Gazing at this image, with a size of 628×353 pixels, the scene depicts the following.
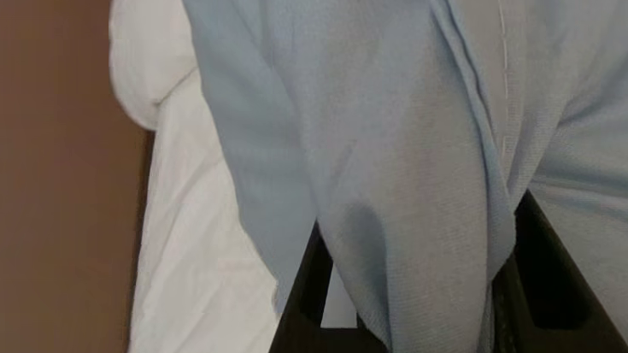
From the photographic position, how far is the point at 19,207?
1697mm

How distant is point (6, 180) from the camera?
1.691m

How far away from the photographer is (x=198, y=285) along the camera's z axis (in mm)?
850

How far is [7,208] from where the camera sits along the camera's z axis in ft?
5.476

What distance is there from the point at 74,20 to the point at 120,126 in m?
0.400

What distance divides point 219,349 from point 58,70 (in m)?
1.498

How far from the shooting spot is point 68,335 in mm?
1681

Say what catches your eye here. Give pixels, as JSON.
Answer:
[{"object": "penguin pillow", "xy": [433, 158]}]

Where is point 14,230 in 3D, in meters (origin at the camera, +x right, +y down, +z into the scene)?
(-0.832, 0.153, 1.665)

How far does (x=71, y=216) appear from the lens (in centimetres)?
181.0

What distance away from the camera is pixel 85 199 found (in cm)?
187.5

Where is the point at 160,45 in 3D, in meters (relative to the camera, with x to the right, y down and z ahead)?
(-0.274, -0.237, 1.050)

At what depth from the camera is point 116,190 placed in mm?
1980

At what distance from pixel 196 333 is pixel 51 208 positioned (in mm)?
1143
